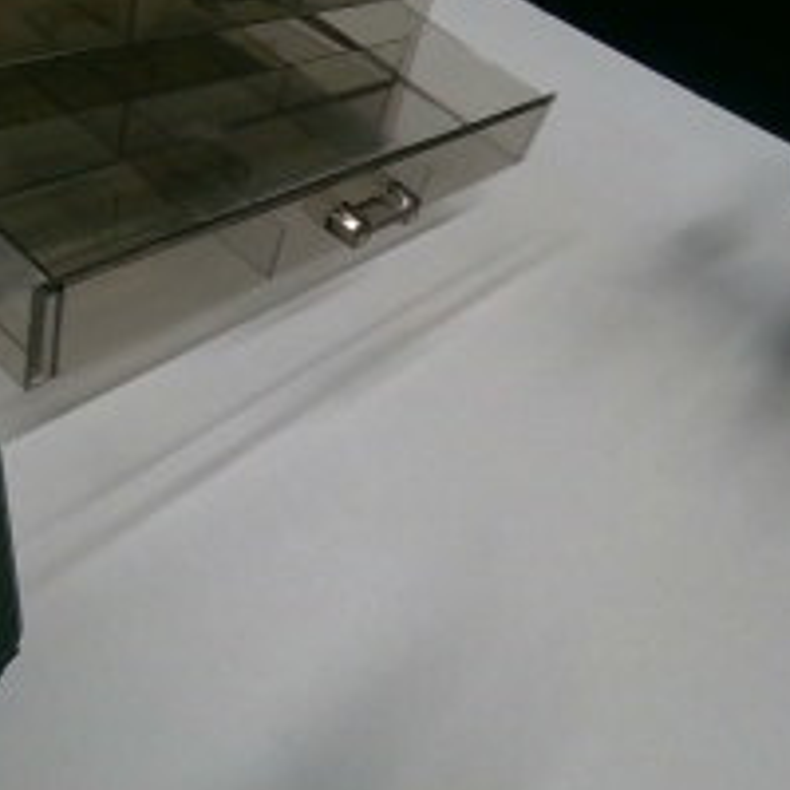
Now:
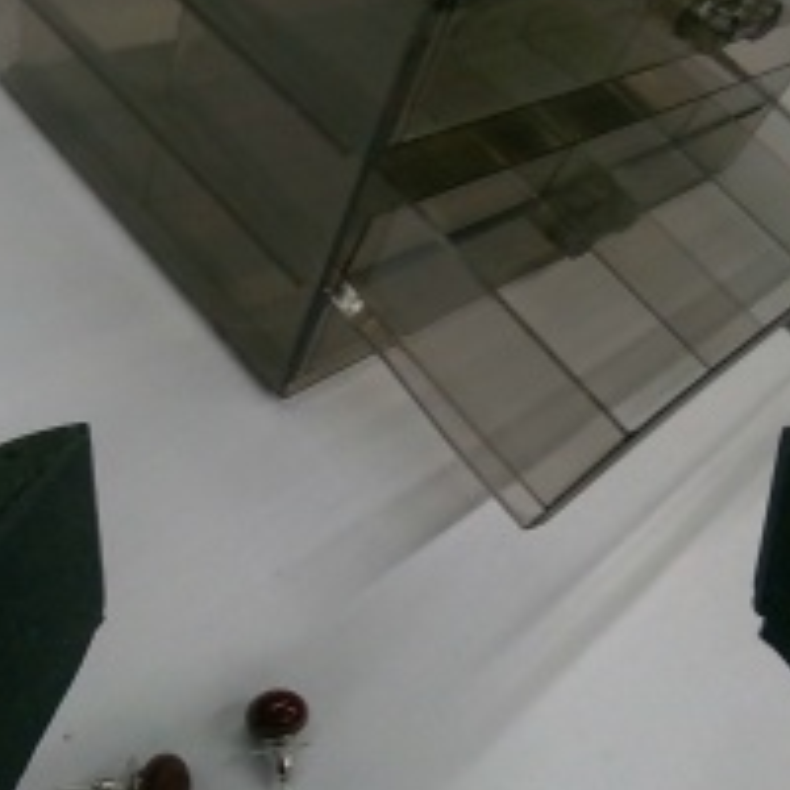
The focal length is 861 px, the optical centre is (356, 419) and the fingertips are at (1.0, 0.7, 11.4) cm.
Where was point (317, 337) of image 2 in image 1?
out of view
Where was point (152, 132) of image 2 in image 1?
out of view
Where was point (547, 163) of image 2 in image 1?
[111, 113]
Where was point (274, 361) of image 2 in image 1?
out of view
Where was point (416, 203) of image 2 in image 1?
out of view
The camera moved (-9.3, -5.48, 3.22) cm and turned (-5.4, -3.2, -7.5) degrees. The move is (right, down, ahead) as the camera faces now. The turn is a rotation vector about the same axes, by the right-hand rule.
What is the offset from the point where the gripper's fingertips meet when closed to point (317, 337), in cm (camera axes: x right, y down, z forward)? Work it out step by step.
Same point in image 1: out of view, so can't triangulate
Depth ≈ 18.9 cm
Right of the camera = (x - centre x) × depth / focal length = (317 - 356) × 18.9 / 861 = -0.9 cm
Down from the camera = (y - centre y) × depth / focal length = (337 - 419) × 18.9 / 861 = -1.8 cm
Offset = (right, down, depth) - fingertips = (-0.9, -1.8, 18.9) - (1.0, 0.7, 11.4) = (-1.9, -2.5, 7.5) cm
Is that point where the fingertips would close? no
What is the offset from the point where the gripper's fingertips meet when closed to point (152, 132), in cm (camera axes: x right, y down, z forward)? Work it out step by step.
Same point in image 1: out of view, so can't triangulate
Depth ≈ 19.6 cm
Right of the camera = (x - centre x) × depth / focal length = (152 - 356) × 19.6 / 861 = -4.6 cm
Down from the camera = (y - centre y) × depth / focal length = (132 - 419) × 19.6 / 861 = -6.5 cm
Offset = (right, down, depth) - fingertips = (-4.6, -6.5, 19.6) - (1.0, 0.7, 11.4) = (-5.6, -7.2, 8.2) cm
Is that point where the fingertips would close? no
